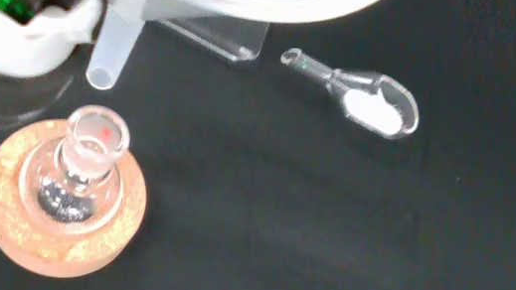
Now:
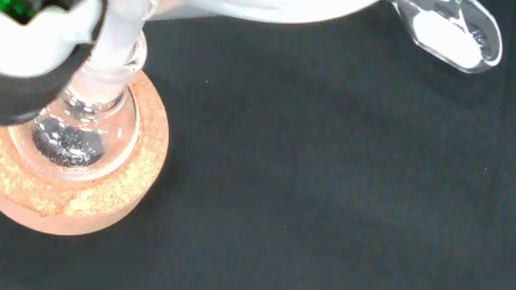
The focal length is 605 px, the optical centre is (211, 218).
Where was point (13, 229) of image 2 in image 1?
[22, 274]
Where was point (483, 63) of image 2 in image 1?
[402, 130]
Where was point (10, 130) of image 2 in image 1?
[21, 195]
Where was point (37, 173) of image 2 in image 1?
[43, 229]
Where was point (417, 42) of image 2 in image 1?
[347, 115]
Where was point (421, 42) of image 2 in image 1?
[350, 114]
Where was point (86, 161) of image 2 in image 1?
[81, 218]
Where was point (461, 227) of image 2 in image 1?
[390, 265]
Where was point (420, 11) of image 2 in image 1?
[348, 90]
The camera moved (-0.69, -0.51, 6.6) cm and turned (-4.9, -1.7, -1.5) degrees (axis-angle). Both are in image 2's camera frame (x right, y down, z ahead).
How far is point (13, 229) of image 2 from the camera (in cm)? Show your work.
Same point in image 1: (22, 274)
Lens distortion: small
Corrected for the turn = (22, 274) rotated by (4.9, 1.7, 1.5) degrees = (42, 217)
Disparity in x = 42 − 13 = 29 px
Pixels from centre = 42 − 211 = -169 px
Depth = (focal length × move right − pixels from centre × move ahead) / disparity = (605 × (-0.69) − (-169) × 6.6) / 29 = (-417.45 − (-1115.4)) / 29 = 697.95 / 29 = 24.1 cm
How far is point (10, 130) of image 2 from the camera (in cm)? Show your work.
Same point in image 1: (21, 195)
Lens distortion: small
Corrected for the turn = (21, 195) rotated by (4.9, 1.7, 1.5) degrees = (41, 139)
Disparity in x = 41 − 10 = 31 px
Pixels from centre = 41 − 211 = -170 px
Depth = (focal length × move right − pixels from centre × move ahead) / disparity = (605 × (-0.69) − (-170) × 6.6) / 31 = (-417.45 − (-1122)) / 31 = 704.55 / 31 = 22.7 cm
